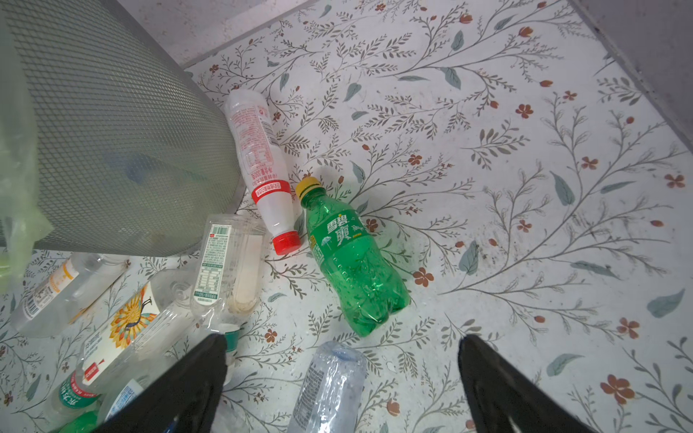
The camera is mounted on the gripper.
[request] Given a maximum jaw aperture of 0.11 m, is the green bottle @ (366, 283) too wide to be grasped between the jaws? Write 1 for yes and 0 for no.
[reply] 0
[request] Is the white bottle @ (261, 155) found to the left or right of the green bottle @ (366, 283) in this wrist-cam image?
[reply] left
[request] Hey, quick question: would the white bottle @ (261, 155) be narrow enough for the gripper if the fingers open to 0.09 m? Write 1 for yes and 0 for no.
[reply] 1
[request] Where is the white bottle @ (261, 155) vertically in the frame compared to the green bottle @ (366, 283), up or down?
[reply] up
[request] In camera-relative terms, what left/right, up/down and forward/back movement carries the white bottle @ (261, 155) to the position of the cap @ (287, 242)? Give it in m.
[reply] right: 0.033 m, down: 0.094 m, back: 0.010 m
